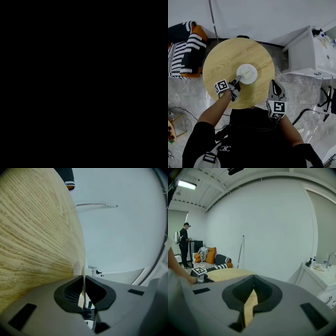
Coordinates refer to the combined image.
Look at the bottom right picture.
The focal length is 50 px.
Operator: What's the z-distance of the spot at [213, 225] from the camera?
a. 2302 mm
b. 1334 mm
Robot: b
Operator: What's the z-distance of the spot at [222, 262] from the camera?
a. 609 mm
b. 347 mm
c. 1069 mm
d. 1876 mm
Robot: c
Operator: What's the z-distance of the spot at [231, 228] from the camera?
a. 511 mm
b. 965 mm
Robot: b
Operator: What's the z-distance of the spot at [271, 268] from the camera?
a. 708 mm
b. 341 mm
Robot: a
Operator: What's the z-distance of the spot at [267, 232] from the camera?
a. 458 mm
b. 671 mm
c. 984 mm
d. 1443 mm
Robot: b
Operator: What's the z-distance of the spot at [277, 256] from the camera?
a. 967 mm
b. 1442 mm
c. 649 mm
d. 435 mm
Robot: c
